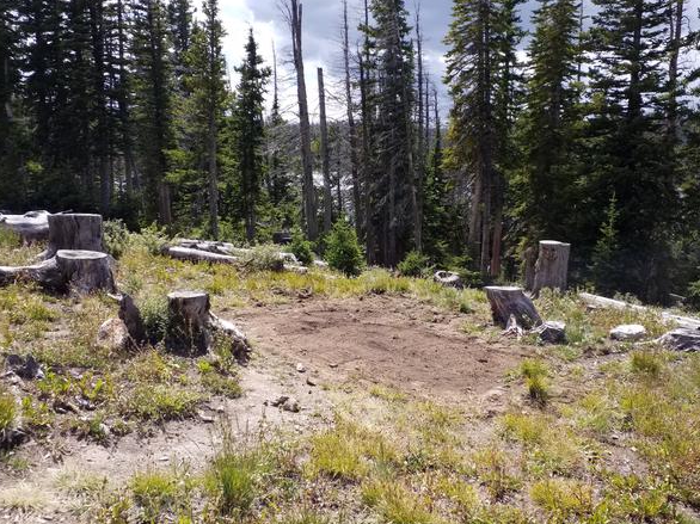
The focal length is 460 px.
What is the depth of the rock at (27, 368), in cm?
451.2
